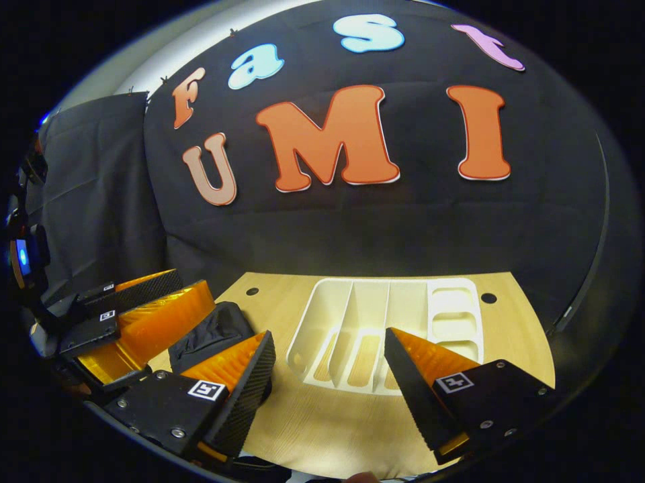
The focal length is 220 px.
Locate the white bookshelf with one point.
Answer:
(390, 322)

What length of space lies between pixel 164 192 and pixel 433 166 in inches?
44.27

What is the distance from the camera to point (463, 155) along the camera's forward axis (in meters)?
0.40

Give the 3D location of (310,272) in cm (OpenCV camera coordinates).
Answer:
(-4.5, 13.4, 82.7)

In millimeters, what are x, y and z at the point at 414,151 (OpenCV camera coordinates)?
(220, -246, 444)

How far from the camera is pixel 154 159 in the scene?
73.3cm

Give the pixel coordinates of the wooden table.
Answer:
(319, 429)

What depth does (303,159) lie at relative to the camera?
0.55m

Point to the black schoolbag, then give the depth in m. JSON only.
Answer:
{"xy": [212, 335], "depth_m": 0.456}

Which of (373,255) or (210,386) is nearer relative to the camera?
(210,386)

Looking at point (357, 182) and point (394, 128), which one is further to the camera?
point (357, 182)

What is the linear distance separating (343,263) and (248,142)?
0.56 m

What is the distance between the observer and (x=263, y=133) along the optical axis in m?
0.54

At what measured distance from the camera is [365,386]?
32.8 cm

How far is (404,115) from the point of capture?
396mm

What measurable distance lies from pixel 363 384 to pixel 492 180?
2.021 feet

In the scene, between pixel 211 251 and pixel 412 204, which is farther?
pixel 211 251

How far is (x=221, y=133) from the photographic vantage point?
576mm

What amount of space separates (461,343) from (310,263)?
61.3 centimetres

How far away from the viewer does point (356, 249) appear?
0.69 meters
